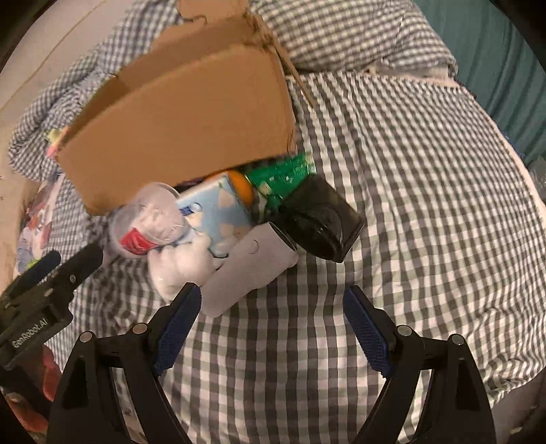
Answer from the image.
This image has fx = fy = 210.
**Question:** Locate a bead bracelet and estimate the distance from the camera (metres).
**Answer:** I don't see a bead bracelet.

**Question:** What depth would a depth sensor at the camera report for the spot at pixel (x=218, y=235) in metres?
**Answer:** 0.172 meters

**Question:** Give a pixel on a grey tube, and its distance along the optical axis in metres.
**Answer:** (x=252, y=269), 0.160 meters

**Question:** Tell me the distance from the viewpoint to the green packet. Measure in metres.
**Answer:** 0.203 meters

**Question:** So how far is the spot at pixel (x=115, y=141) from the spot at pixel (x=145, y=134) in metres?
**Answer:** 0.035 meters

